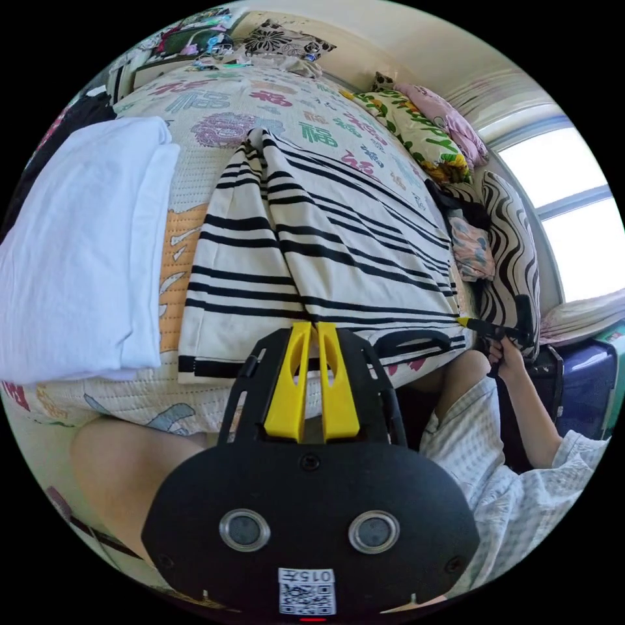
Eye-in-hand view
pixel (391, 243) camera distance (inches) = 11.7
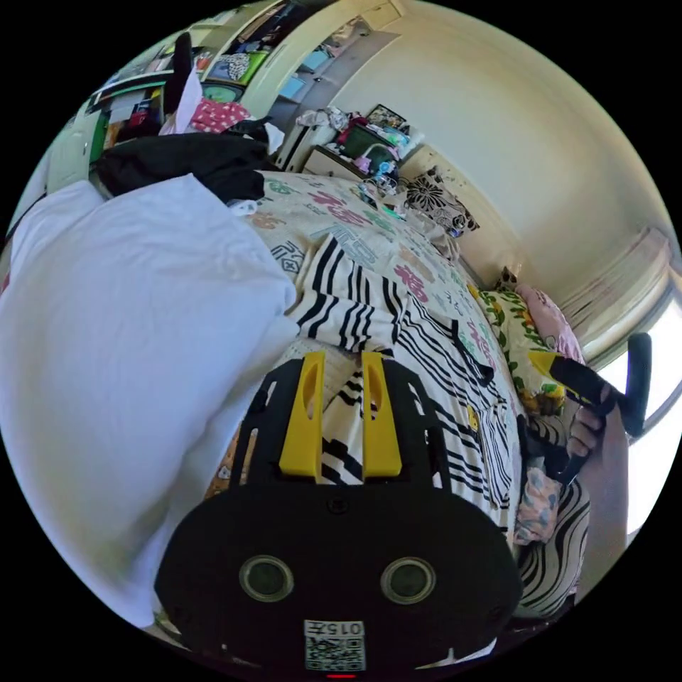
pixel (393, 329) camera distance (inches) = 12.6
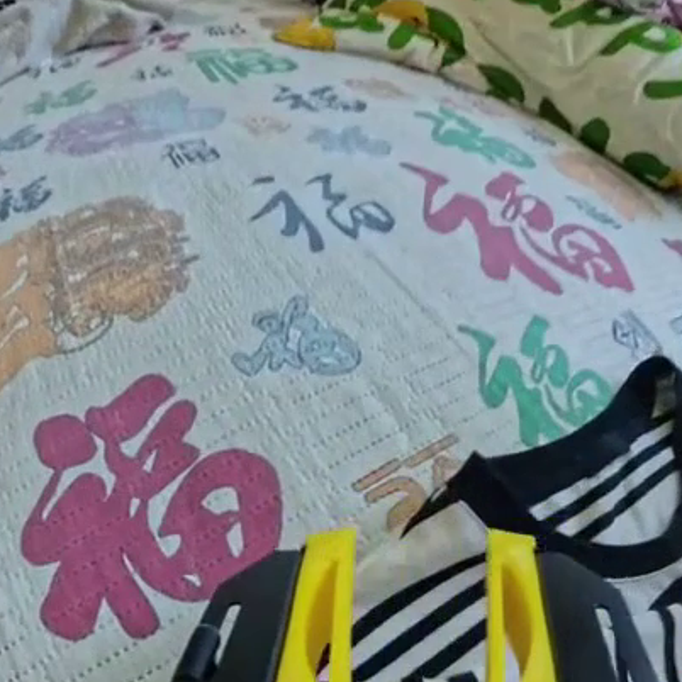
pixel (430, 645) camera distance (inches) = 7.1
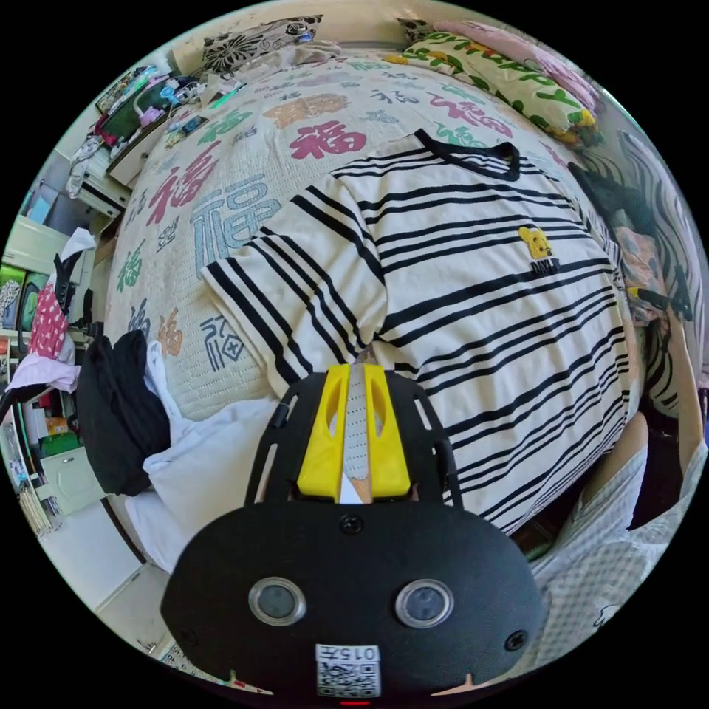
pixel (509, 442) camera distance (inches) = 8.8
